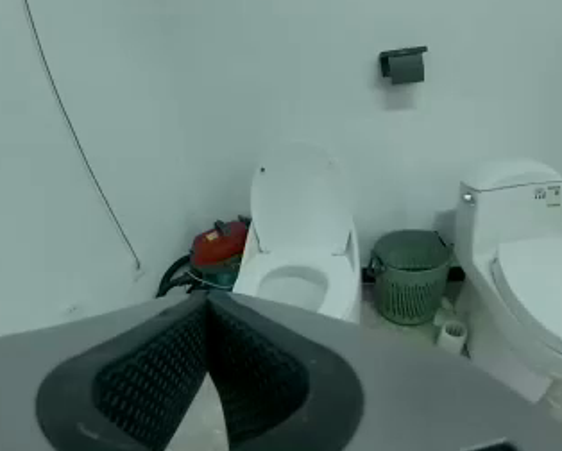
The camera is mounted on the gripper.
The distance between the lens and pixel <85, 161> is 80.3 cm.
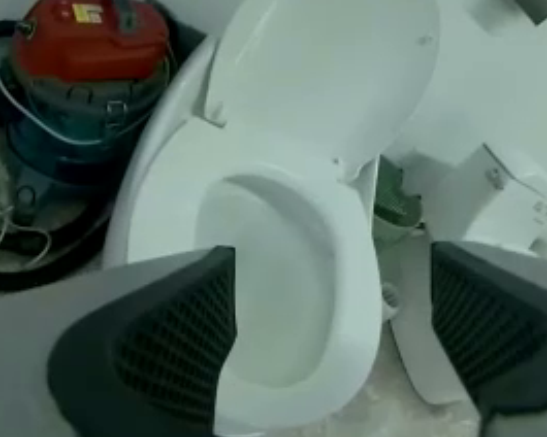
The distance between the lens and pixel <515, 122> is 93.5 cm.
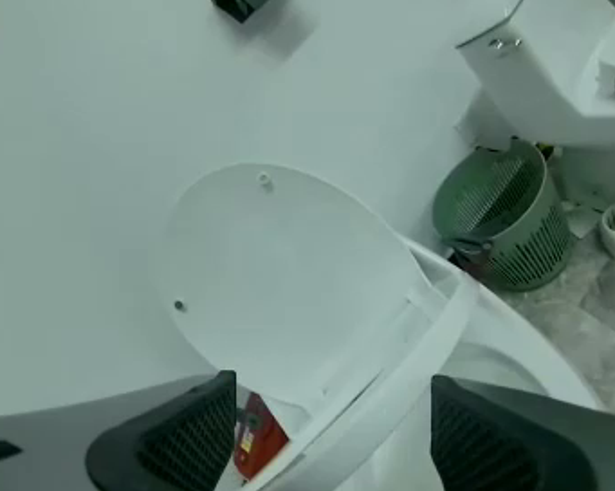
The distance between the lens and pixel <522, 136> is 55.5 cm.
